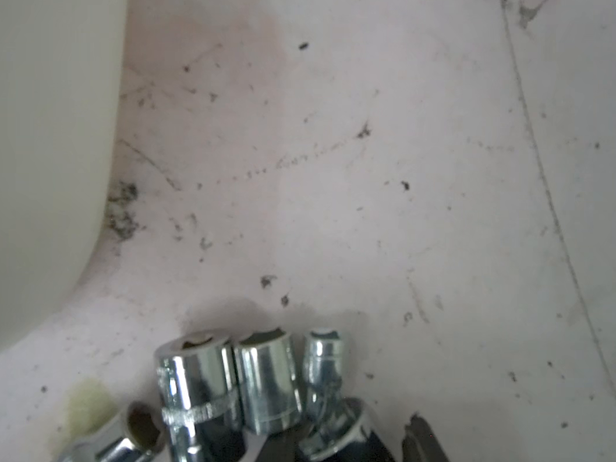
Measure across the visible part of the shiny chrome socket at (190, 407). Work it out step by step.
Physical size ~ 1.6 cm
Edge pixels: (162, 411), (239, 402)
Size in the image = sqrt((239 - 162)**2 + (411 - 402)**2) = 78 px
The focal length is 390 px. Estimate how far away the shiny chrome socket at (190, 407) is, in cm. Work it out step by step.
Distance = focal length * physical size / size in the image = 390 * 1.6 / 78 = 8.0 cm
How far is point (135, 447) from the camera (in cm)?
8.4
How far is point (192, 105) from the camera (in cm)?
9.7
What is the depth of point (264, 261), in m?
0.098
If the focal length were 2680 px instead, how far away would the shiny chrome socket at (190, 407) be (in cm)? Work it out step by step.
Distance = focal length * physical size / size in the image = 2680 * 1.6 / 78 = 55.0 cm
